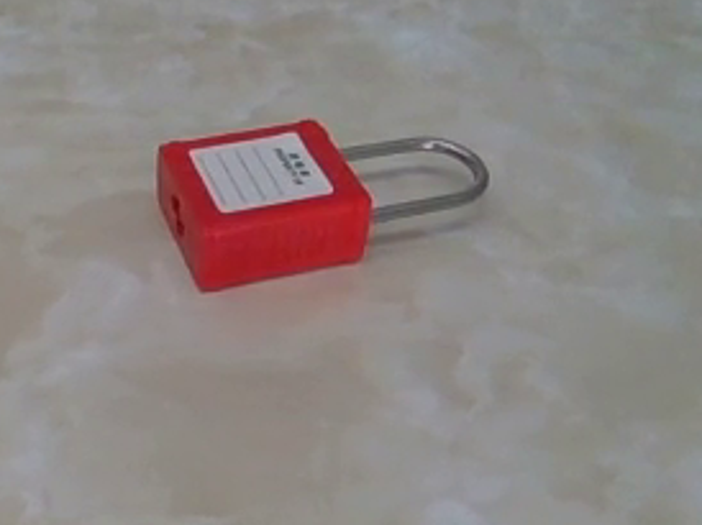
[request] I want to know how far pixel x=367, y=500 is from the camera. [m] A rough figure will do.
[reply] I'd say 0.21 meters.
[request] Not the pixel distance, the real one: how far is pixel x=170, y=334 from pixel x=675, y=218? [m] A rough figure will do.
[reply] Around 0.15 meters, point to point.
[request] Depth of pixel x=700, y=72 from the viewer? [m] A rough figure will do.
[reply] I'd estimate 0.36 meters.
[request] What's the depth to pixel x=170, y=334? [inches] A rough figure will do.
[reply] The depth is 9 inches.
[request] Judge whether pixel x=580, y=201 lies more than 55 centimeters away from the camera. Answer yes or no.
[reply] no
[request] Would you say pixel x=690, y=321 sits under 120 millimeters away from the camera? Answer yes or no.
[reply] no
